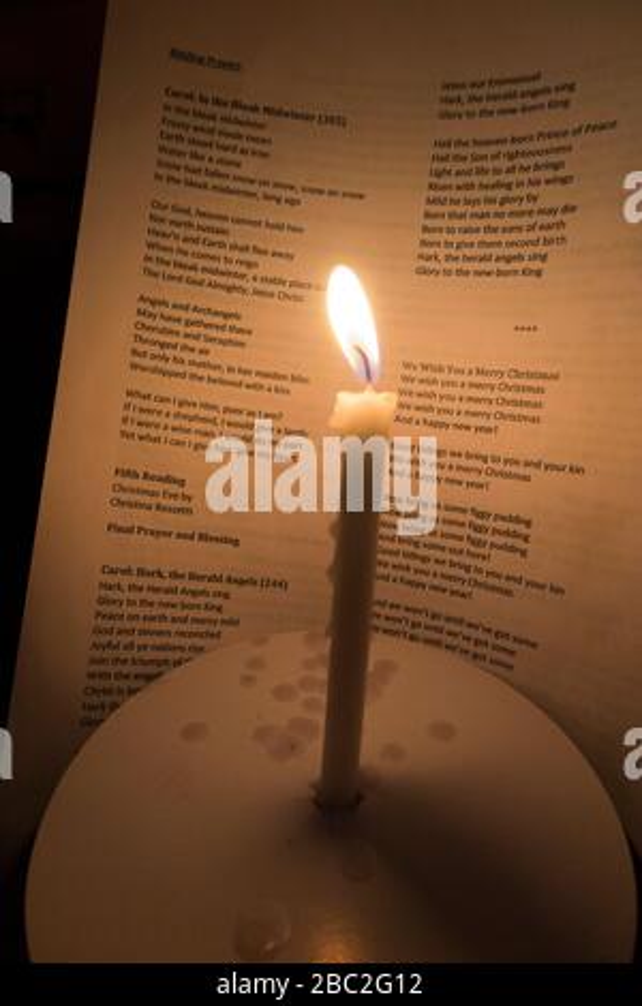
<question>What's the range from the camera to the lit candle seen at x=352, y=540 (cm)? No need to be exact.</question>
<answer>20 centimetres.</answer>
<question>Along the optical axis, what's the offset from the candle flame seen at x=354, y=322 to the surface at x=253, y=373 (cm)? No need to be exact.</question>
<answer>9 centimetres.</answer>
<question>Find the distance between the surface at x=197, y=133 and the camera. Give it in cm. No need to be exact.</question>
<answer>31 centimetres.</answer>
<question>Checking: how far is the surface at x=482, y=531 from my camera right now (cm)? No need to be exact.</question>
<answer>29 centimetres.</answer>
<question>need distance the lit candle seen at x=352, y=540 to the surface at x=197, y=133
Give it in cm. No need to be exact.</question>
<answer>17 centimetres.</answer>
